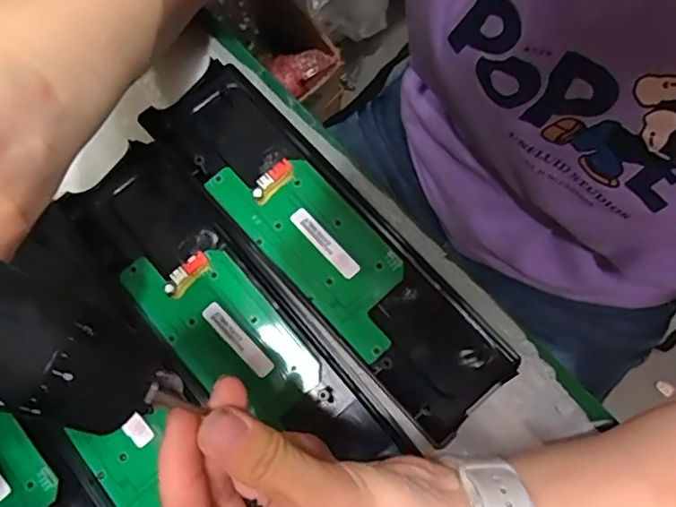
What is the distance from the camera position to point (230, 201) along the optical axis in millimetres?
323

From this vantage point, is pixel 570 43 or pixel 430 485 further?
pixel 570 43

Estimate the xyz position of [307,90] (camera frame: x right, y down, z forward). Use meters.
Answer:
(-0.054, -0.283, 0.976)

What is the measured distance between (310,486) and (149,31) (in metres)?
0.208

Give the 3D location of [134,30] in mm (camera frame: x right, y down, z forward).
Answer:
(-90, -99, 248)

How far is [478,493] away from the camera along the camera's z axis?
21.4cm

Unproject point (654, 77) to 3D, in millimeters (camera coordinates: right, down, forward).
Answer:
(134, -75, 238)

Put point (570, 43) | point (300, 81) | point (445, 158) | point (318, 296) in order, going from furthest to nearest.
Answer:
point (300, 81) → point (445, 158) → point (318, 296) → point (570, 43)

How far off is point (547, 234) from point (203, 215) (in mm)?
243

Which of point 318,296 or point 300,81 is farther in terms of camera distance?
point 300,81

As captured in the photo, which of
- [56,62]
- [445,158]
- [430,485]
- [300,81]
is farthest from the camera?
[300,81]

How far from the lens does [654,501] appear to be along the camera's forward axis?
0.229 meters

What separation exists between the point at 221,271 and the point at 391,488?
0.158 metres

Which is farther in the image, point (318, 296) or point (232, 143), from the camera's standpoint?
point (232, 143)

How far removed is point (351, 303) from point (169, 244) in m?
0.111

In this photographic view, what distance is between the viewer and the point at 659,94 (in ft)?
0.790

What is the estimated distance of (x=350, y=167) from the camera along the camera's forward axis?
1.126 ft

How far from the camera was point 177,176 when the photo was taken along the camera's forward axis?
0.332m

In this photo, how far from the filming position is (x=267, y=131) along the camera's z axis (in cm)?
34.1

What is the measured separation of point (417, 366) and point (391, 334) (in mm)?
22

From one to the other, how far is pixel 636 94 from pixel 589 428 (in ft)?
0.574

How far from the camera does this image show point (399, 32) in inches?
48.15

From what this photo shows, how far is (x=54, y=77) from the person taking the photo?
18.6cm
